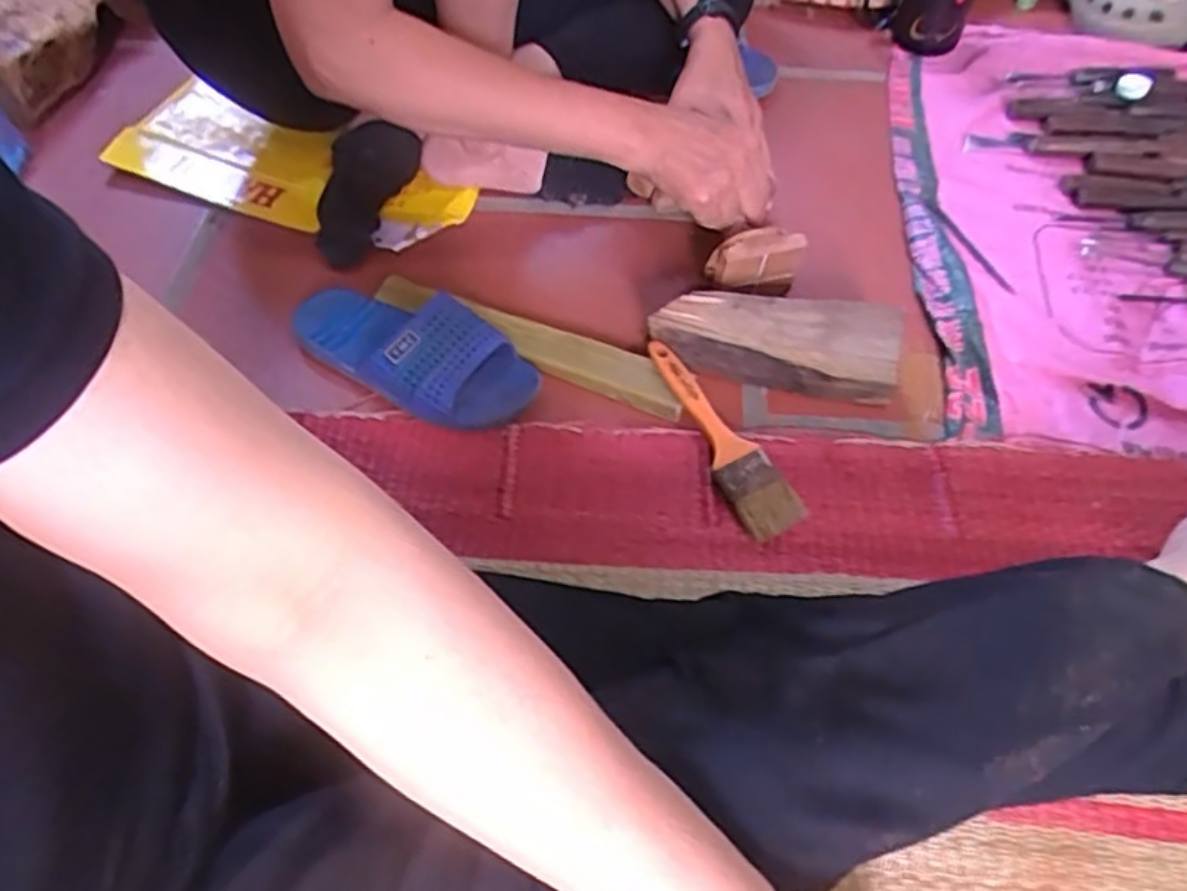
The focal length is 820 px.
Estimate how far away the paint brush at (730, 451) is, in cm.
63.6
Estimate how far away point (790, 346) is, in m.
0.642
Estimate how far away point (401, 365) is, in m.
0.652
